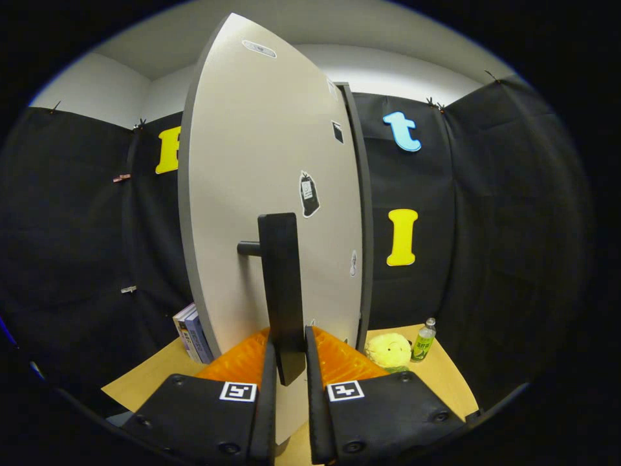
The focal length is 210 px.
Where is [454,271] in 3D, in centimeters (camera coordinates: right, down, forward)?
(79.4, 22.7, 95.1)

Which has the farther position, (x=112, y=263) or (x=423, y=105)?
(x=423, y=105)

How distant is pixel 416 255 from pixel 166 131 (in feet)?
5.078

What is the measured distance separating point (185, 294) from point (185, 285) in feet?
0.205

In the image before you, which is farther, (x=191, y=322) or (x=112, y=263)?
(x=112, y=263)

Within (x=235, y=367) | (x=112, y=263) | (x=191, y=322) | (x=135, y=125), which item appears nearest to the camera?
(x=235, y=367)

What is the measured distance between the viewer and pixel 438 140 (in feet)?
2.984

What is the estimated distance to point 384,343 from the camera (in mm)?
629

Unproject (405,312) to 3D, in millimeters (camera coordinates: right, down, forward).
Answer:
(550, 507, 1037)

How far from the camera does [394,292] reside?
1.027m

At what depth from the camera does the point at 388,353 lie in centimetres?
58.1

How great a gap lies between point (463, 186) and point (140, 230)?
5.588 feet

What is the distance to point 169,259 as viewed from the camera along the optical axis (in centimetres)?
87.7

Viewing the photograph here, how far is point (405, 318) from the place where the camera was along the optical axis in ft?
3.413

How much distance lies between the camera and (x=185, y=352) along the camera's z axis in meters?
0.615

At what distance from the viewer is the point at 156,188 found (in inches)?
33.44

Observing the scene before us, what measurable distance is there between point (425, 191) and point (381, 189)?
24.8cm
